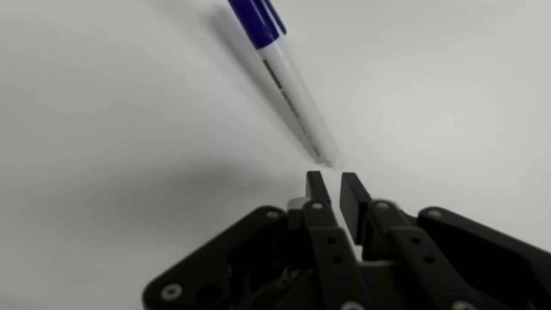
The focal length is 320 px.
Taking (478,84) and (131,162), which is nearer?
(131,162)

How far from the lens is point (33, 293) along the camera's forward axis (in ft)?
0.62

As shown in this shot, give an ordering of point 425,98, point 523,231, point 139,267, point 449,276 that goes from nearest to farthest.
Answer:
point 449,276 → point 139,267 → point 425,98 → point 523,231

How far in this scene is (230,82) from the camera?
0.643 ft

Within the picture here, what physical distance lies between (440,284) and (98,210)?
186 mm

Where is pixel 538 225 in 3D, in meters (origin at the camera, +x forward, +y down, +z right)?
(0.285, 0.062, 0.235)

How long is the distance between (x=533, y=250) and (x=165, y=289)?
0.368 ft

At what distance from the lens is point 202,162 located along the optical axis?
7.90 inches

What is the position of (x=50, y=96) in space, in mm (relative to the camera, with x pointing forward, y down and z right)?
(173, -33, -124)

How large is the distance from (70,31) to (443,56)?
24.1 cm

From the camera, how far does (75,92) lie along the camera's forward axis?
17.6 cm

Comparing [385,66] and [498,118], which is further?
[498,118]

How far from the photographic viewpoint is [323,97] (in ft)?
0.70

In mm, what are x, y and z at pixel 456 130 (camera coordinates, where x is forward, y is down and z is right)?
(245, -20, 139)

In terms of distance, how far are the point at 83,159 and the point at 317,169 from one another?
14.5cm

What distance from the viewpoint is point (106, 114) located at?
0.595 feet

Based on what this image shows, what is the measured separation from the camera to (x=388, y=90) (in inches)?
8.84

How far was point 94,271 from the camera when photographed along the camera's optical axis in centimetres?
19.5

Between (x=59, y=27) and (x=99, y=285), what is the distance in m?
0.15

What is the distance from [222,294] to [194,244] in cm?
13.2

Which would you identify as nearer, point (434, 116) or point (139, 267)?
point (139, 267)

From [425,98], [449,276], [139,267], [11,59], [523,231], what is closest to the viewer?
[449,276]

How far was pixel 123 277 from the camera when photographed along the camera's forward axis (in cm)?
20.1
